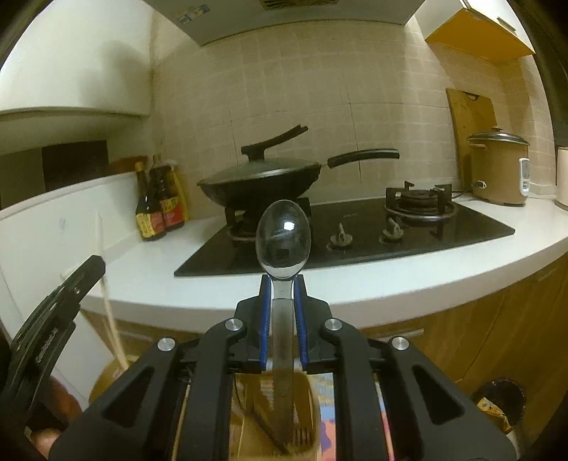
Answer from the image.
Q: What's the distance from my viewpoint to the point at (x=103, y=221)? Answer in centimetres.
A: 50.2 cm.
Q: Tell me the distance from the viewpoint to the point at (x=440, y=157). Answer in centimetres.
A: 68.9 cm.
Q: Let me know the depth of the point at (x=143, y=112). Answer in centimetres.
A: 67.2 cm.
